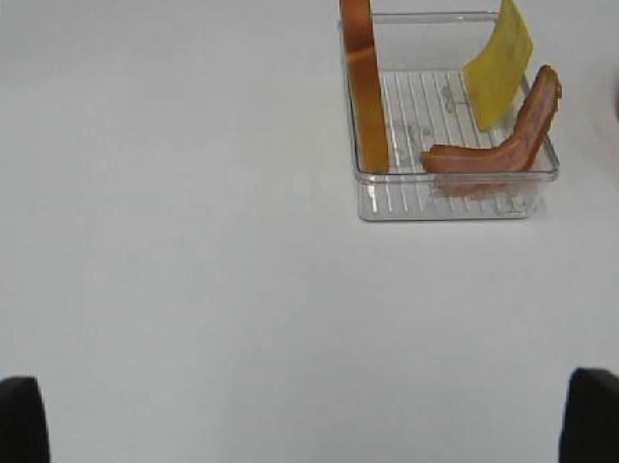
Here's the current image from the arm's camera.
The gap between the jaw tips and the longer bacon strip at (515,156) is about 41.2 cm.
